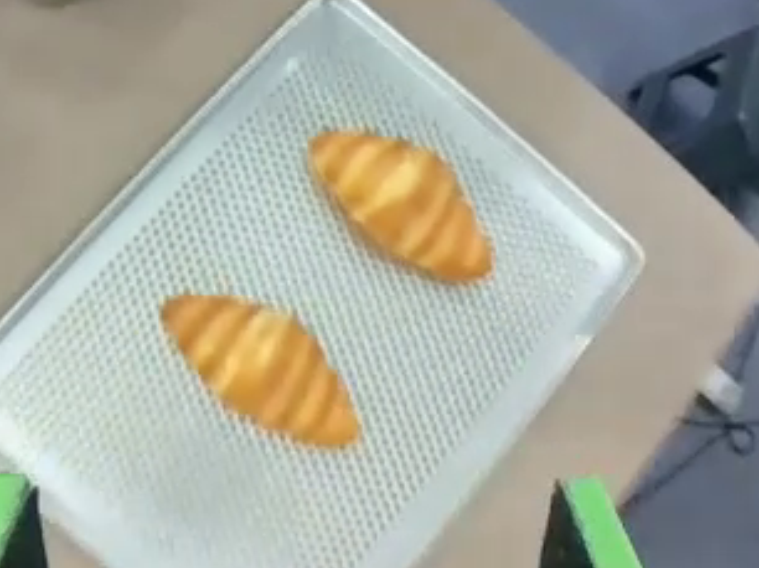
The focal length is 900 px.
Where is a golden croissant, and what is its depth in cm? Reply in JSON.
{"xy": [261, 363], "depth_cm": 53.8}
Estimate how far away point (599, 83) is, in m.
1.66
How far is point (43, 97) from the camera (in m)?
0.60
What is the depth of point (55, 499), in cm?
54.9
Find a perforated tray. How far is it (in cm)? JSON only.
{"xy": [261, 539], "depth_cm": 56.2}
